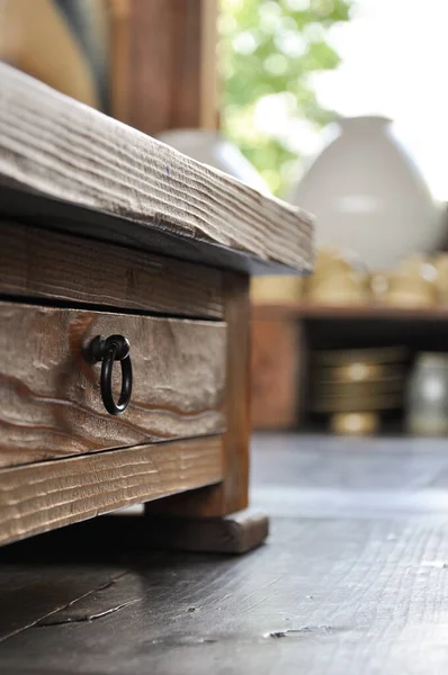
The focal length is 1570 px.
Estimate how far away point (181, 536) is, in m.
1.294
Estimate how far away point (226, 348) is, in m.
1.304
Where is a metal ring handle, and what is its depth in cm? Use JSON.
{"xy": [107, 366], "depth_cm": 103.4}
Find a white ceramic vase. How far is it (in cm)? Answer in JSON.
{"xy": [369, 195], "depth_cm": 306.8}
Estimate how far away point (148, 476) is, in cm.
114.3
